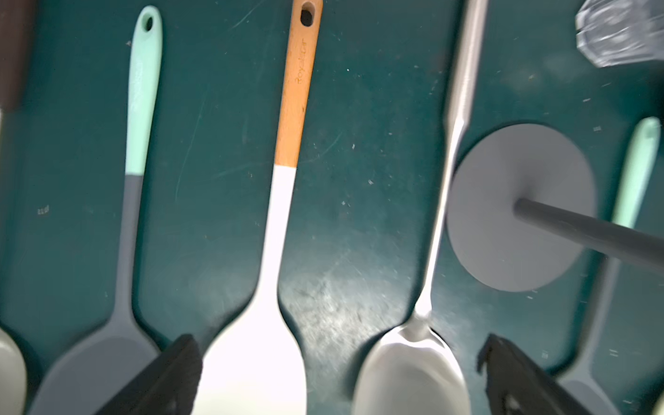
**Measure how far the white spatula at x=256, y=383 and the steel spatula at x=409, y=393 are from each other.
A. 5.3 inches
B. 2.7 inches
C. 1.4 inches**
A

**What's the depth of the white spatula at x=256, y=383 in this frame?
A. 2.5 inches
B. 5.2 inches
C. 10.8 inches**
C

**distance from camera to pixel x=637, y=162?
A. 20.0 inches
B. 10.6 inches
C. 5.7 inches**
B

